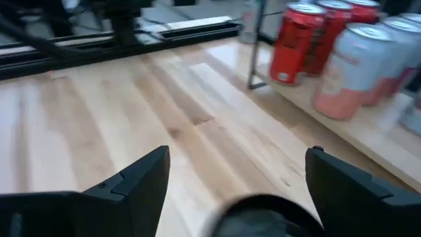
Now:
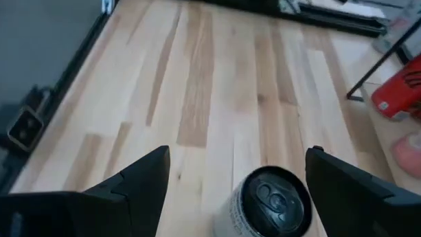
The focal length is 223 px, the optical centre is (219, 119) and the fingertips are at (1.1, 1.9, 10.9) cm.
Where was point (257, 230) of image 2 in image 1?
out of view
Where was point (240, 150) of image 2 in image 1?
[184, 202]
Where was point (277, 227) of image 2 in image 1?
out of view
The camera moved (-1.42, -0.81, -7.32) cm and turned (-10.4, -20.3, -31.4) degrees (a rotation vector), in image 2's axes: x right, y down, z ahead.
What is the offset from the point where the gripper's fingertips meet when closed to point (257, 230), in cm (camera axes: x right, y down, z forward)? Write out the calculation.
Same point in image 1: out of view, so can't triangulate
Depth: about 15.2 cm
Right of the camera = (x - centre x) * depth / focal length = (257 - 219) * 15.2 / 223 = 2.6 cm
Down from the camera = (y - centre y) * depth / focal length = (230 - 119) * 15.2 / 223 = 7.6 cm
Offset = (right, down, depth) - fingertips = (2.6, 7.6, 15.2) - (1.1, 1.9, 10.9) = (1.5, 5.7, 4.3) cm
Between the fingers? no
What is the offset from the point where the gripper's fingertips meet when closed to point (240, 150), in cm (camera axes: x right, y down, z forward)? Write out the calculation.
Same point in image 1: (184, 202)
Lens distortion: small
Corrected for the turn = (184, 202) rotated by (10.4, 20.3, 31.4) degrees = (234, 151)
Parallax in x = 234 - 240 = -6 px, too small to triangulate
Depth: about 35.5 cm
Right of the camera = (x - centre x) * depth / focal length = (240 - 219) * 35.5 / 223 = 3.3 cm
Down from the camera = (y - centre y) * depth / focal length = (150 - 119) * 35.5 / 223 = 4.9 cm
Offset = (right, down, depth) - fingertips = (3.3, 4.9, 35.5) - (1.1, 1.9, 10.9) = (2.2, 3.0, 24.6) cm
Between the fingers? no
